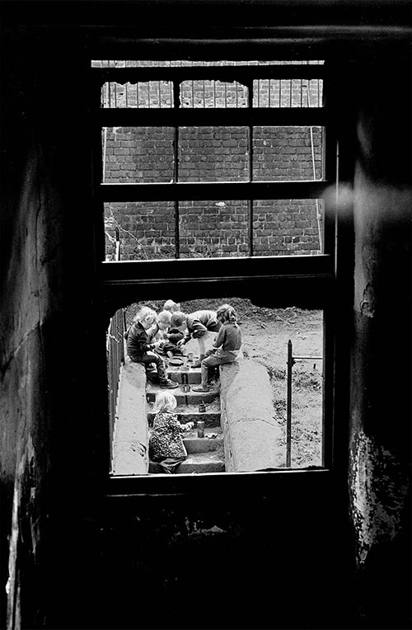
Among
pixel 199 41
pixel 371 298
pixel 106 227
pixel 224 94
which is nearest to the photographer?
pixel 199 41

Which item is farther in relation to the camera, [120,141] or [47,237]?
[120,141]

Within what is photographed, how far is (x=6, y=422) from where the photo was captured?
8.61 ft

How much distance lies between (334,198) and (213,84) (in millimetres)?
1209

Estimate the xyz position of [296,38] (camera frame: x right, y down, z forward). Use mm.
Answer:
(368, -1129, 2910)

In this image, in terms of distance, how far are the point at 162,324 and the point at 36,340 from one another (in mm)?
7234

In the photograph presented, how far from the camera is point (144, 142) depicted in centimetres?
459

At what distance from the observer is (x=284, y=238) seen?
492 centimetres

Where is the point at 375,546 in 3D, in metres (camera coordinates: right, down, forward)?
(0.87, 1.19, 3.68)

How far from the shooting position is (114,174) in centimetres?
501

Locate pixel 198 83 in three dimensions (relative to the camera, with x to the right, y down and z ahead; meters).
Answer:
(-0.05, -1.42, 4.38)

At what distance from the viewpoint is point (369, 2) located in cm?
245

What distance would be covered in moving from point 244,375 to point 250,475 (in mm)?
5159

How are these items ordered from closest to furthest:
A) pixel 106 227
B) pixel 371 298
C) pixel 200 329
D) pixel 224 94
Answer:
1. pixel 371 298
2. pixel 224 94
3. pixel 106 227
4. pixel 200 329

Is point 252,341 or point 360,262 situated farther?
point 252,341

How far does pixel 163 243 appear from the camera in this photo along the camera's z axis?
22.1ft

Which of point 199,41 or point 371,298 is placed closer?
point 199,41

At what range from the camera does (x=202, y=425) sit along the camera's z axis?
841 cm

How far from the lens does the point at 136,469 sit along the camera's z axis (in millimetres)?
6078

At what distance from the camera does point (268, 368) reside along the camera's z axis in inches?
418

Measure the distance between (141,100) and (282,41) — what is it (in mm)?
2130

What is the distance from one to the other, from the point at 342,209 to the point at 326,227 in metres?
0.13

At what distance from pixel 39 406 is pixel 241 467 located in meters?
3.06
